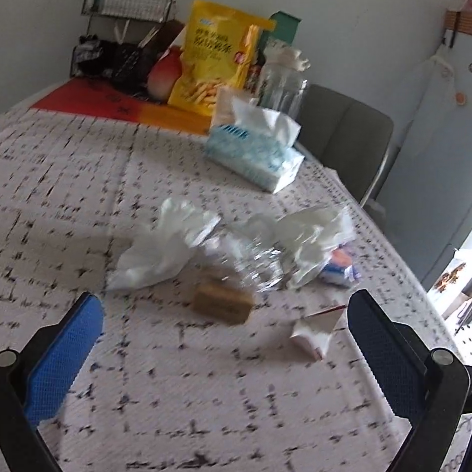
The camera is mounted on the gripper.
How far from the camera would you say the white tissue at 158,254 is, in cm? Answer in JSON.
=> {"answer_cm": 24.4}
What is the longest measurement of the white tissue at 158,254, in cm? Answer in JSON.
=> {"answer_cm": 8.8}
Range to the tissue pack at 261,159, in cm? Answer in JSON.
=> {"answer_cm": 46.7}
